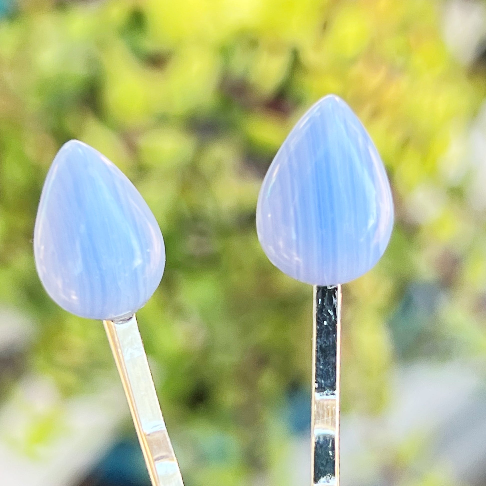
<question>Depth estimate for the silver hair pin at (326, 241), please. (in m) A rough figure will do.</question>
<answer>Close to 0.06 m.</answer>
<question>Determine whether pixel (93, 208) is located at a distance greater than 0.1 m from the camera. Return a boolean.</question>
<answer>false</answer>
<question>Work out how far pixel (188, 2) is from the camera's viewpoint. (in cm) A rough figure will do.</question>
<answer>Somewhere near 8 cm.</answer>
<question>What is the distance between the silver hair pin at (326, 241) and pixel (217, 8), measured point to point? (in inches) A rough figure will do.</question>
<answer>They're about 1 in apart.</answer>
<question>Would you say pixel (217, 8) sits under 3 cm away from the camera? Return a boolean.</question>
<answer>false</answer>
